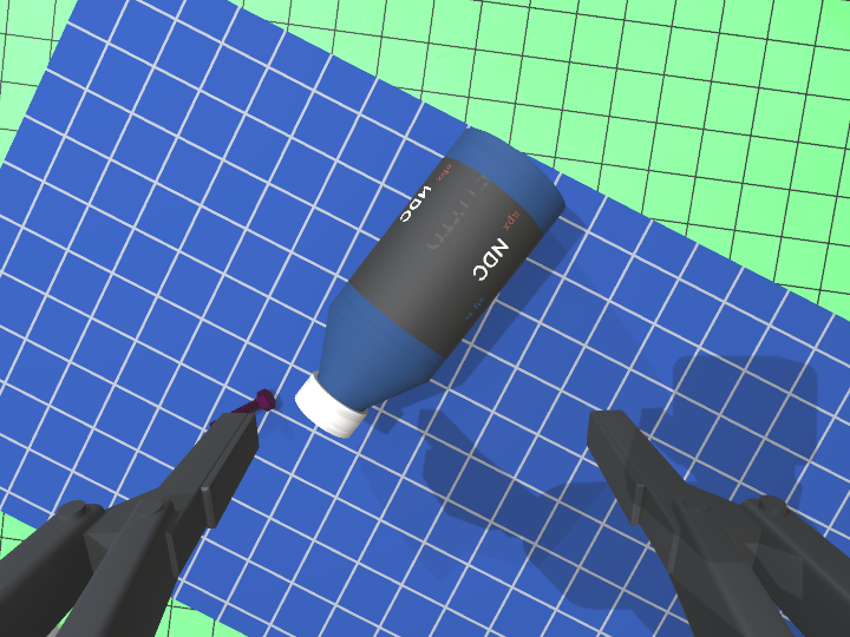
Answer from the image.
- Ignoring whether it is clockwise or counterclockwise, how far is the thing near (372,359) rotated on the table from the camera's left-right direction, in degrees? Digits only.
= 52
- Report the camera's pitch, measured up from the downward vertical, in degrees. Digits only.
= 3
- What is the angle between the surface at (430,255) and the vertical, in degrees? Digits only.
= 80
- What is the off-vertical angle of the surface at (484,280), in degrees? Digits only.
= 48
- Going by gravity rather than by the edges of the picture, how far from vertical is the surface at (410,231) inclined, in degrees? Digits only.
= 51
